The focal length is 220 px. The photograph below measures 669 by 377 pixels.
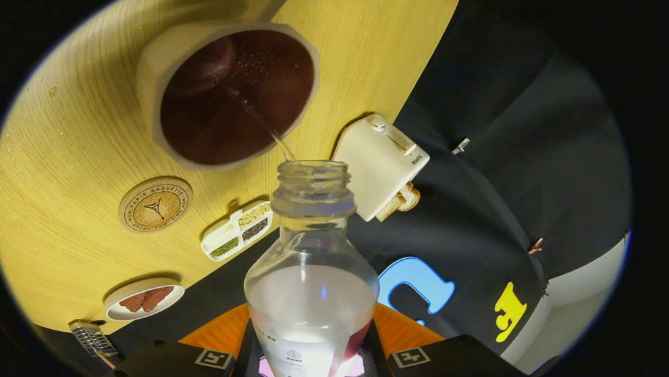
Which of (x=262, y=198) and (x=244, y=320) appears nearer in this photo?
(x=244, y=320)

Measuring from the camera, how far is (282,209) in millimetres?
87

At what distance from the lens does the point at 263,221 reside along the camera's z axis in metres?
0.404

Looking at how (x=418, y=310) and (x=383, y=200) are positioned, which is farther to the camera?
(x=418, y=310)

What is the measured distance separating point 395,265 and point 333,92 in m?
0.622

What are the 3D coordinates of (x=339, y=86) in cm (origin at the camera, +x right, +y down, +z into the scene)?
(1.1, -17.9, 30.4)

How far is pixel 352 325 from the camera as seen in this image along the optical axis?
0.078 metres

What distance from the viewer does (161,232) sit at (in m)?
0.222

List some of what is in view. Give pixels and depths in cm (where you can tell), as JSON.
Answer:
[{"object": "cup", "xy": [228, 93]}, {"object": "bottle", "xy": [312, 280], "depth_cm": 8.2}, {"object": "round cork coaster", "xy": [155, 204], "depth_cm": 18.6}, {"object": "cream toaster", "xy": [380, 163], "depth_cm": 39.7}, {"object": "yellow wooden tabletop", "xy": [73, 151]}]

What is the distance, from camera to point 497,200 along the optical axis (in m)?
0.904

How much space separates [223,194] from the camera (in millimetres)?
294

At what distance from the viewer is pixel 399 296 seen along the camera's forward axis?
62.4 cm

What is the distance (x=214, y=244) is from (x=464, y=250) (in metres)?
0.867

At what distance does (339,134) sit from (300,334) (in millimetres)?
420

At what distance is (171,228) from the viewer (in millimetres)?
235

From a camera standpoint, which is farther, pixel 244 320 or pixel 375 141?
pixel 375 141

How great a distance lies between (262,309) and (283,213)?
4.9 cm

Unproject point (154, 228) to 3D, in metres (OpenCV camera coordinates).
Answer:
(-0.223, 0.051, 0.204)
